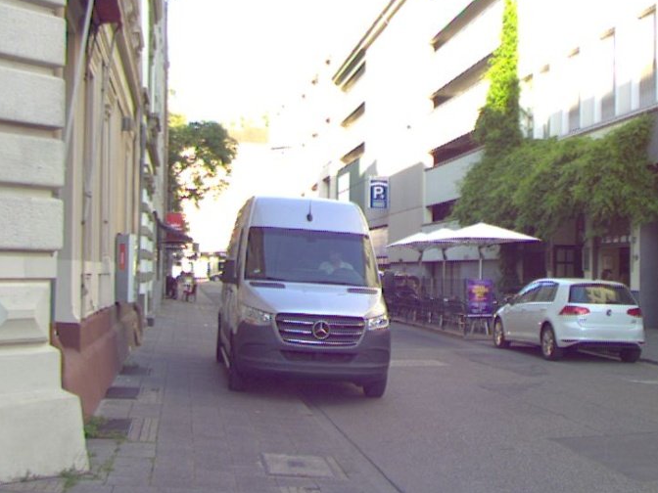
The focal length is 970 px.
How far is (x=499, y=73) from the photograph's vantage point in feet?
104

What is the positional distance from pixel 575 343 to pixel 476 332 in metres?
5.20

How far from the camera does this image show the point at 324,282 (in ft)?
39.7

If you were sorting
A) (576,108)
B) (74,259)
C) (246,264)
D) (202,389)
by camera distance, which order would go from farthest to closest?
(576,108) > (246,264) > (202,389) > (74,259)

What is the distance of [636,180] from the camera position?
2255 cm

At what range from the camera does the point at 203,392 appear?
37.2 feet

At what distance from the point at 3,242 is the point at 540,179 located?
20764 millimetres

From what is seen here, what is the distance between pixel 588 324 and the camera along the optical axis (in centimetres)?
1676

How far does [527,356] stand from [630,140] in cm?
798

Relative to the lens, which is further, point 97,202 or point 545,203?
point 545,203

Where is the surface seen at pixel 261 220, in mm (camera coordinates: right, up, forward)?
(-882, 333, 12984)

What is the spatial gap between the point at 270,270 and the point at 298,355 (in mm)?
1330

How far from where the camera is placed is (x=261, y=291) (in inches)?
463

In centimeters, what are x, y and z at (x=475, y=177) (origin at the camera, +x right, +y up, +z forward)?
(468, 213, 3101)

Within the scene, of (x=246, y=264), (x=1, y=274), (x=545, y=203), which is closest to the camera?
(x=1, y=274)

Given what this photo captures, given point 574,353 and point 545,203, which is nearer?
point 574,353

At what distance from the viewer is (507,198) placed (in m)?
28.0

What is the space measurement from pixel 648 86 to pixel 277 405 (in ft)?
52.1

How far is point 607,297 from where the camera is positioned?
669 inches

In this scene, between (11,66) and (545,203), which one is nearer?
(11,66)

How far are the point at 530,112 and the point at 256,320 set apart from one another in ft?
71.2

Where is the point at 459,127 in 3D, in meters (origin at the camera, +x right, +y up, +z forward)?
(5.22, 4.56, 38.64)

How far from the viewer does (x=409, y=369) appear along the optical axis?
15.1m
